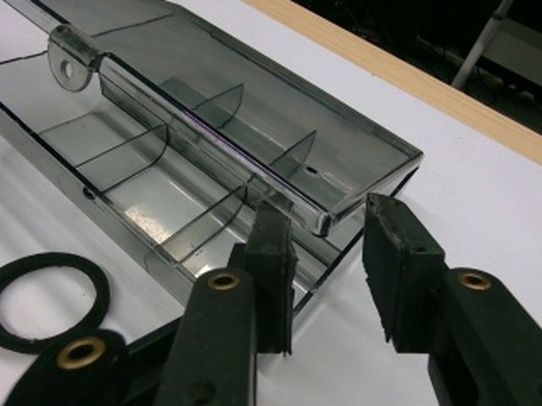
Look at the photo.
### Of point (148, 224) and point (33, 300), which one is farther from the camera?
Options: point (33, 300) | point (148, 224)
point (148, 224)

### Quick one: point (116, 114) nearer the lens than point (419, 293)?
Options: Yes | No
No

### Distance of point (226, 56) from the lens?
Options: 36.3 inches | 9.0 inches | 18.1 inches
9.0 inches

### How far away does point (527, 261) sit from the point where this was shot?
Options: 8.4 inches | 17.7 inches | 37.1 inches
8.4 inches

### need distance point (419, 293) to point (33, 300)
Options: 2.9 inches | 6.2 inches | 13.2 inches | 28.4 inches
6.2 inches

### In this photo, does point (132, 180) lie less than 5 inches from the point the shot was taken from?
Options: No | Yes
No

